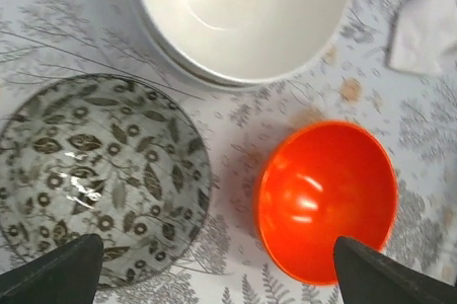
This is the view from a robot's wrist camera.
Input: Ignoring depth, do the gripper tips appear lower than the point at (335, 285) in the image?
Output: no
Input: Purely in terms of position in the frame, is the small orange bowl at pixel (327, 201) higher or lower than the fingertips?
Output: higher
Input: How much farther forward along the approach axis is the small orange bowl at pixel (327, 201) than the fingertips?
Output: 107 mm
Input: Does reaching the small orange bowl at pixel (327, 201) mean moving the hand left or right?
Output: right
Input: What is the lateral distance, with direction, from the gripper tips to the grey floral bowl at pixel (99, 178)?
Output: left: 78 mm
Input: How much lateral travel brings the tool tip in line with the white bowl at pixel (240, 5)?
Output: right: 13 mm
